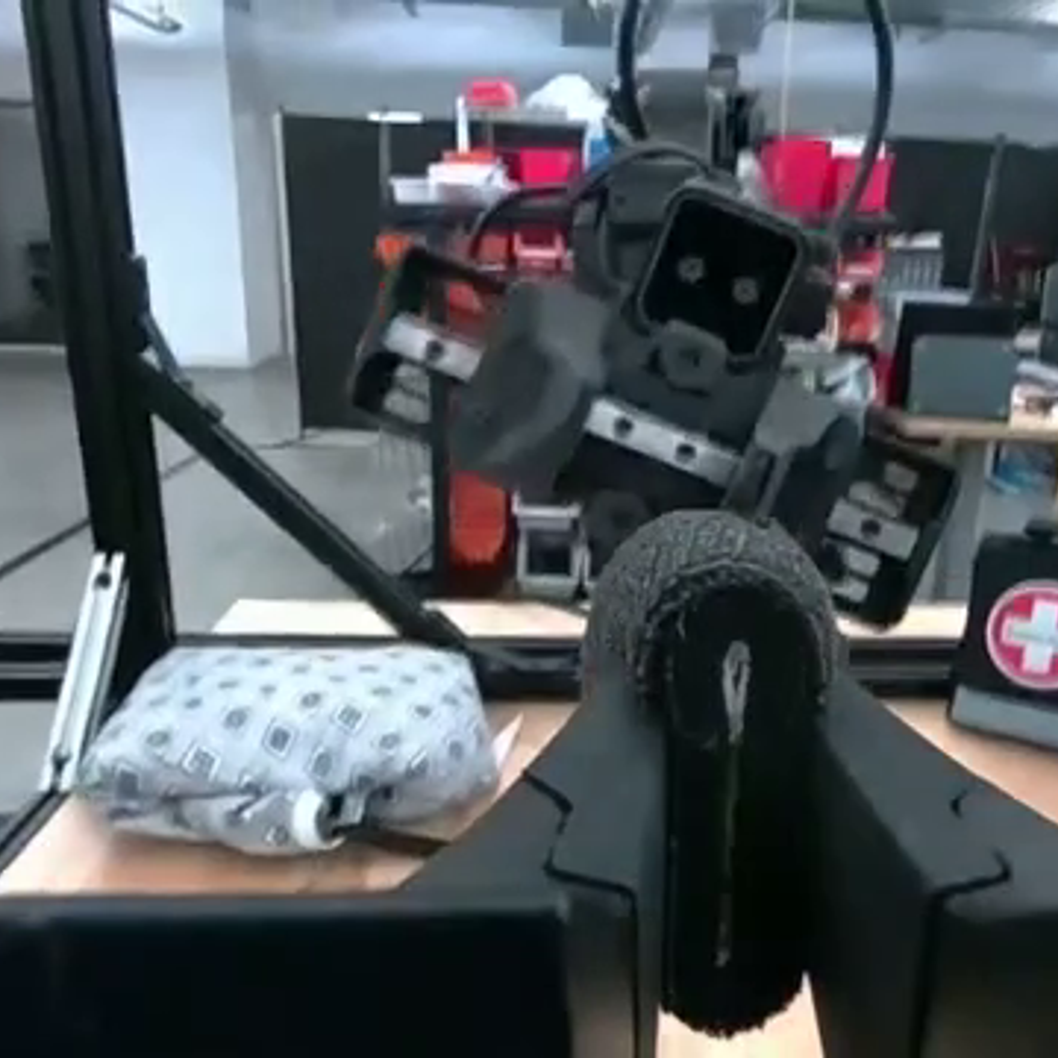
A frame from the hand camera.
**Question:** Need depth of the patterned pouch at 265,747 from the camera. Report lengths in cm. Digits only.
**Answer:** 49.6

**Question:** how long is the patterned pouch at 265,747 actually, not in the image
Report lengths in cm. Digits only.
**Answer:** 21.8

